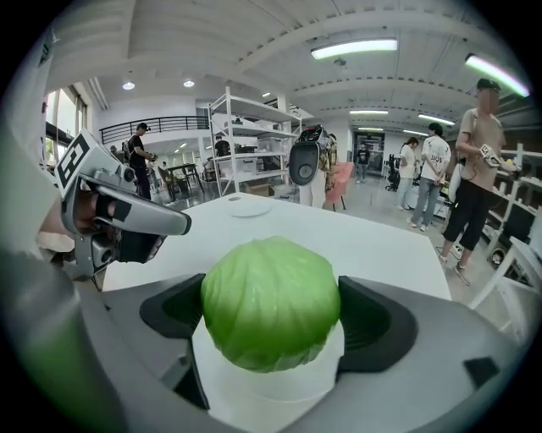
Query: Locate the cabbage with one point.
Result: column 269, row 300
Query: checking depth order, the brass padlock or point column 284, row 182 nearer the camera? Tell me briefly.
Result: I can't spot any brass padlock.
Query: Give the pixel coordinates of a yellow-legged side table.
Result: No yellow-legged side table in view, so I can't say.
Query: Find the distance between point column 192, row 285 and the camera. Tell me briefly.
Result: From the lens, point column 192, row 285 is about 0.2ft away.
